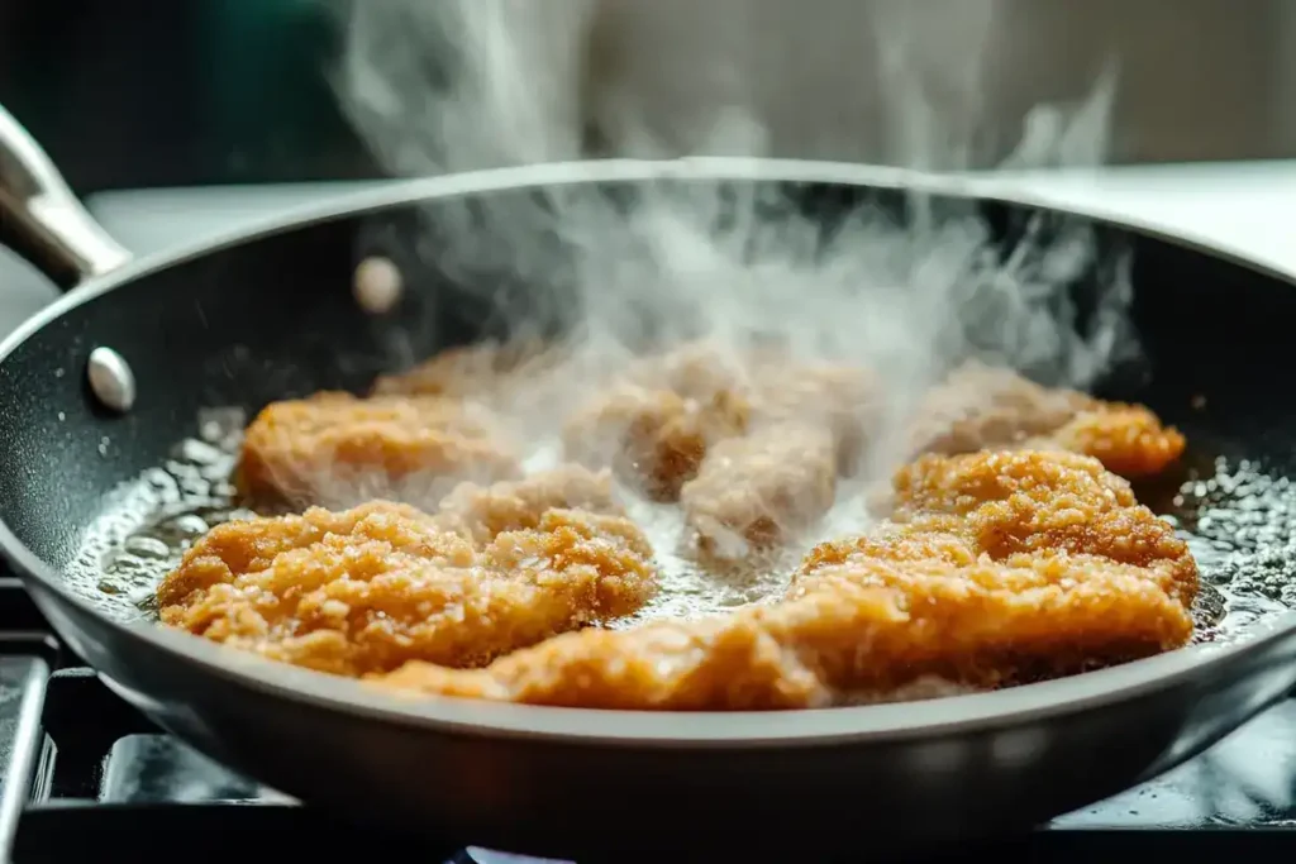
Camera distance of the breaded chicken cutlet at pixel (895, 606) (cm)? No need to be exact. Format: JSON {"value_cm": 36}
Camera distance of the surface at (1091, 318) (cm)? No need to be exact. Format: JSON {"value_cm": 53}
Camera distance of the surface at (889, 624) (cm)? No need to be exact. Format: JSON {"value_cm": 36}
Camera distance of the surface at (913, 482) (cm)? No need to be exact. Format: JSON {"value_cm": 46}
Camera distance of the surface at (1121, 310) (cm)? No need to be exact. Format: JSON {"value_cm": 53}
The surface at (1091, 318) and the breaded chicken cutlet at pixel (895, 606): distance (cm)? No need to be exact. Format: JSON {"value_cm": 19}
